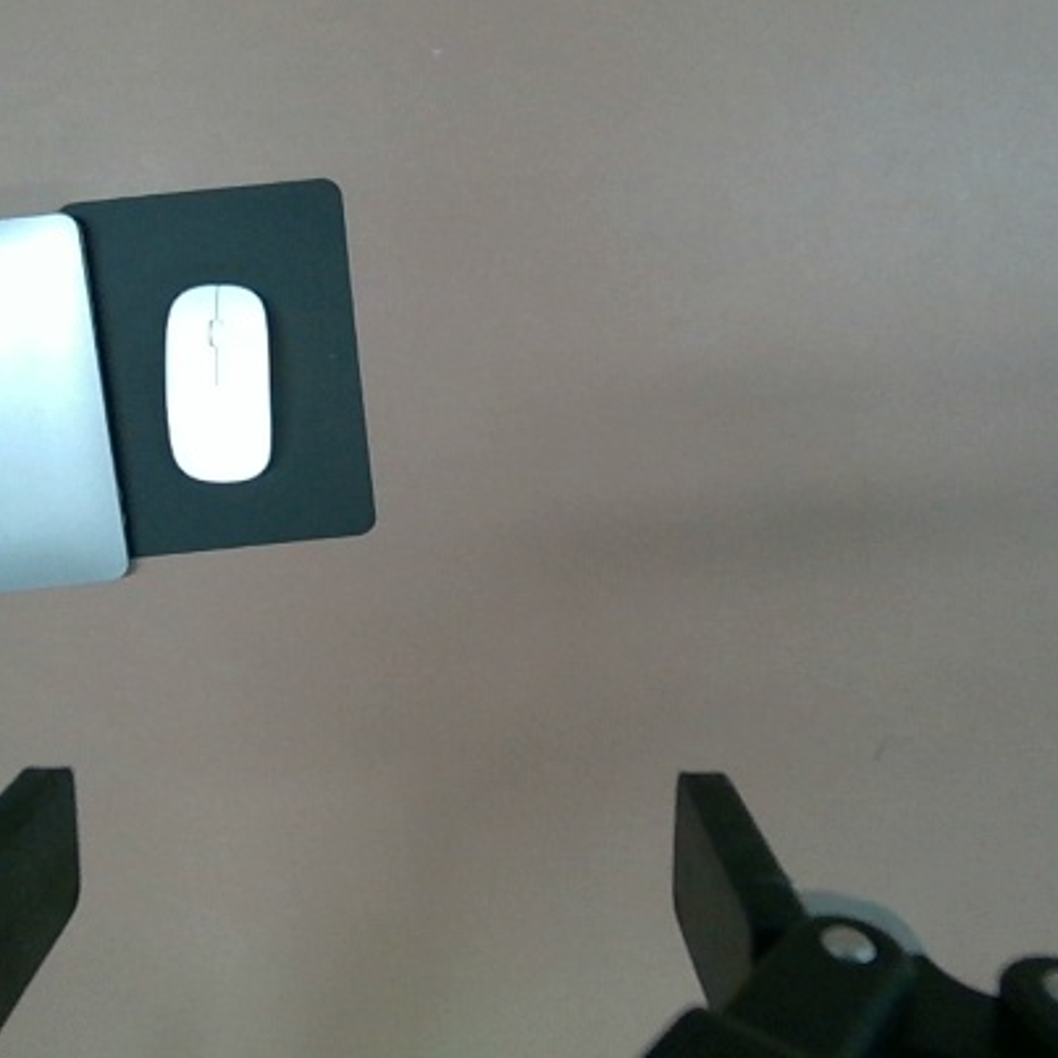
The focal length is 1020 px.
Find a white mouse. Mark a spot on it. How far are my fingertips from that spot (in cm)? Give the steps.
Where the fingertips would meet: pixel (375, 824), depth ≈ 16.4 cm
White mouse: pixel (216, 321), depth ≈ 57.2 cm
Forward = object depth − fingertip depth = 57.2 − 16.4 = 40.8 cm
Right of the fingertips ≈ -11.5 cm
Down from the fingertips ≈ -12.8 cm
Straight-line distance = √(forward² + right² + down²) = √(40.8² + (-11.5)² + (-12.8)²) = 44.3 cm
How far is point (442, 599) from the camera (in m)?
0.616
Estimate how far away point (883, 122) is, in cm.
59.0
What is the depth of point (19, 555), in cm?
59.0
